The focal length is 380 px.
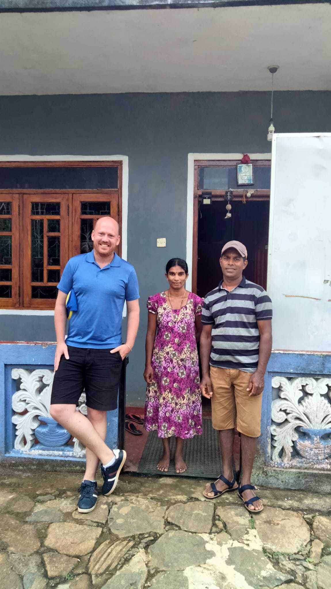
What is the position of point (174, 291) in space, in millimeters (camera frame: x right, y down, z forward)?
(70, -20, 2848)

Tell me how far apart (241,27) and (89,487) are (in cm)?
361

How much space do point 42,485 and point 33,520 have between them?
38 cm

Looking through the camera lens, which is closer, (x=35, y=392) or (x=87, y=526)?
(x=87, y=526)

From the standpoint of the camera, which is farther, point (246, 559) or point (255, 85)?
point (255, 85)

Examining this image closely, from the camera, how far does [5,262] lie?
179 inches

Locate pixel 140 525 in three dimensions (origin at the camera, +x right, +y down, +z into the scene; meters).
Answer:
(-0.15, 1.38, 2.28)

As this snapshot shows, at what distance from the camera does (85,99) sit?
4.32m

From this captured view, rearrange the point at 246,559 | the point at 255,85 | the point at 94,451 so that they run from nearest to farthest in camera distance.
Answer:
1. the point at 246,559
2. the point at 94,451
3. the point at 255,85

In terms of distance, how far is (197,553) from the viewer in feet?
6.75

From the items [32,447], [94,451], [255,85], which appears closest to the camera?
[94,451]

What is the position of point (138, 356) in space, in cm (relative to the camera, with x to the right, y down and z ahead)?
(-31, 70, 436)

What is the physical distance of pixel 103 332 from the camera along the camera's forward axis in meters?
2.43

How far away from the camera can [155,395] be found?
114 inches

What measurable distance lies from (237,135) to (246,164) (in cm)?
34

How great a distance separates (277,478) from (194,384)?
86cm

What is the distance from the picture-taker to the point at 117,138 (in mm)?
4309

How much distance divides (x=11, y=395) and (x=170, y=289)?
145 centimetres

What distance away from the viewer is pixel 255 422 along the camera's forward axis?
2.52 metres

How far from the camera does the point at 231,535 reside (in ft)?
7.20

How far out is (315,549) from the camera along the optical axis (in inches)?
83.2

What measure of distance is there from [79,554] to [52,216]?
3.42 m

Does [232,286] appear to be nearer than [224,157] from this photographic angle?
Yes
